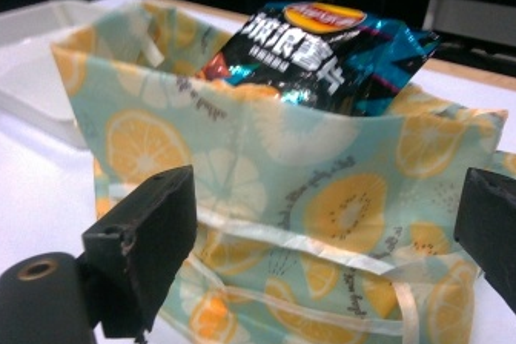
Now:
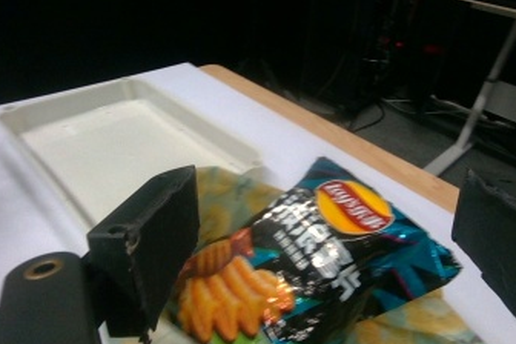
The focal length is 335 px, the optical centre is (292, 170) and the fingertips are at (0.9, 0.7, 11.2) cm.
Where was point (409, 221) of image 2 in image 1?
[382, 17]
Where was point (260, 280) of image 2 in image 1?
[244, 92]
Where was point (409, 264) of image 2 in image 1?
[390, 61]
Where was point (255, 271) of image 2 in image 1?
[236, 87]
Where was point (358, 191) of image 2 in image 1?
[326, 6]
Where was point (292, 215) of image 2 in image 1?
[264, 30]
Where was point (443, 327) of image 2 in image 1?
[431, 106]
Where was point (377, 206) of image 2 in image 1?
[347, 12]
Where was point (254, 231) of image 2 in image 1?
[226, 55]
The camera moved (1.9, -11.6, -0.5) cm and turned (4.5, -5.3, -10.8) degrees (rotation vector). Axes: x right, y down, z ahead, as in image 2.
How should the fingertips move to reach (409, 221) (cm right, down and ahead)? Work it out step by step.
In image 1: (382, 17)
Lens distortion: small
Corrected for the turn = (382, 17) rotated by (-4.5, 5.3, 10.8) degrees = (438, 65)
Shift in y = 65 - 221 = -156 px
Pixels from centre = 65 - 170 = -105 px
Depth = (focal length × move down - pixels from centre × move ahead) / shift = (335 × (-11.6) - (-105) × (-0.5)) / (-156) = (-3886 - 52.5) / (-156) = -3938.5 / (-156) = 25.2 cm
Right of the camera = (x - centre x) × depth / focal length = (409 - 292) × 25.2 / 335 = 8.8 cm
Down from the camera = (y - centre y) × depth / focal length = (221 - 170) × 25.2 / 335 = 3.8 cm
Offset = (right, down, depth) - fingertips = (8.8, 3.8, 25.2) - (0.9, 0.7, 11.2) = (7.9, 3.1, 14.0) cm
Between the fingers? no
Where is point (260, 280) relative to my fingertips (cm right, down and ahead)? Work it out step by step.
In image 1: (244, 92)
Lens distortion: small
Corrected for the turn = (244, 92) rotated by (-4.5, 5.3, 10.8) degrees = (288, 115)
Shift in y = 115 - 280 = -165 px
Pixels from centre = 115 - 170 = -55 px
Depth = (focal length × move down - pixels from centre × move ahead) / shift = (335 × (-11.6) - (-55) × (-0.5)) / (-165) = (-3886 - 27.5) / (-165) = -3913.5 / (-165) = 23.7 cm
Right of the camera = (x - centre x) × depth / focal length = (260 - 292) × 23.7 / 335 = -2.3 cm
Down from the camera = (y - centre y) × depth / focal length = (280 - 170) × 23.7 / 335 = 7.8 cm
Offset = (right, down, depth) - fingertips = (-2.3, 7.8, 23.7) - (0.9, 0.7, 11.2) = (-3.2, 7.1, 12.5) cm
Between the fingers? no
